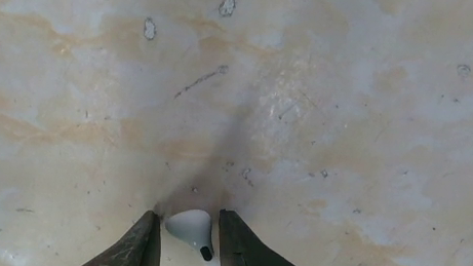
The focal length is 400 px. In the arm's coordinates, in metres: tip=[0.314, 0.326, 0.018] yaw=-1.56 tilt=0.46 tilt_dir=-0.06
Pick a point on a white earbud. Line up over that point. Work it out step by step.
White earbud: at (190, 227)
Where the gripper would land: (191, 215)
Offset right in the image: about 0.000 m
Offset up in the image: about -0.005 m
Image right, in the arm's axes = (cos(yaw), sin(yaw)) = (cos(-1.56), sin(-1.56)) = (0.011, -1.000)
Image up, in the arm's axes = (-sin(yaw), cos(yaw)) = (1.000, 0.011)
Move = offset right * image right + offset up * image up = 0.000 * (0.011, -1.000) + (-0.005) * (1.000, 0.011) = (-0.005, 0.000) m
New position = tip + move = (0.314, 0.326) + (-0.005, 0.000) = (0.309, 0.326) m
Distance to move = sqrt((-0.005)^2 + 0.000^2) = 0.005 m
Lined up before moving (within 0.02 m)? 0.005 < 0.02, so yes
